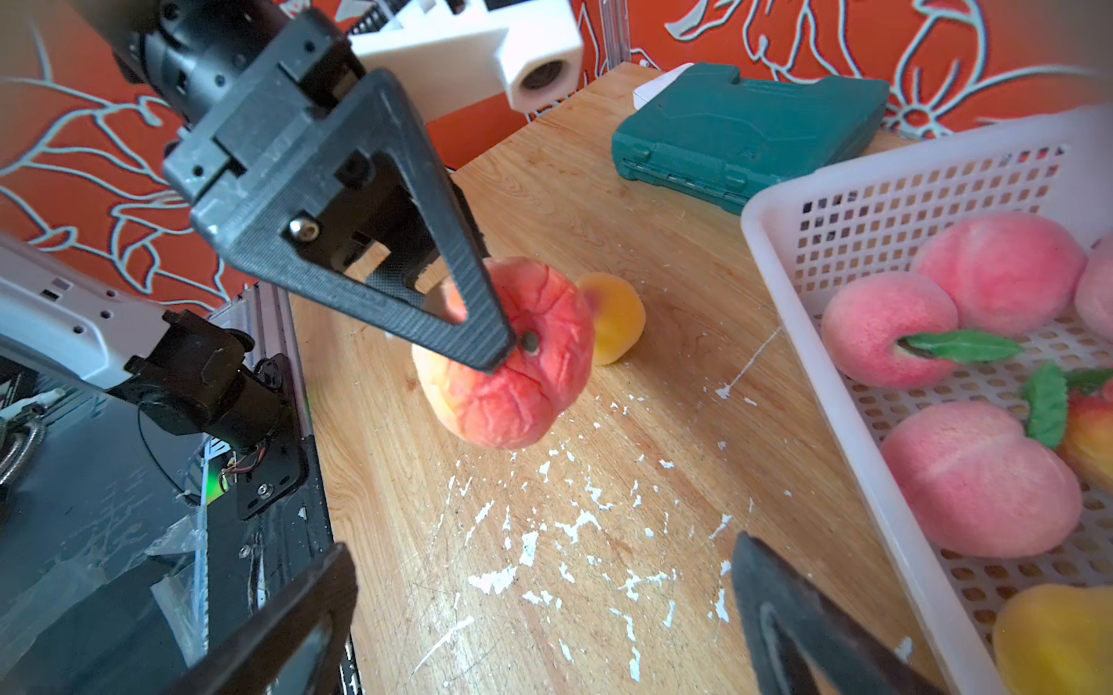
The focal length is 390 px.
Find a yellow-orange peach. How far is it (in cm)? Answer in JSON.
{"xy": [615, 315], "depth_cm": 32.1}
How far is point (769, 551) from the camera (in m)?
0.09
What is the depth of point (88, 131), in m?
0.45
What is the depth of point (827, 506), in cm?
26.5
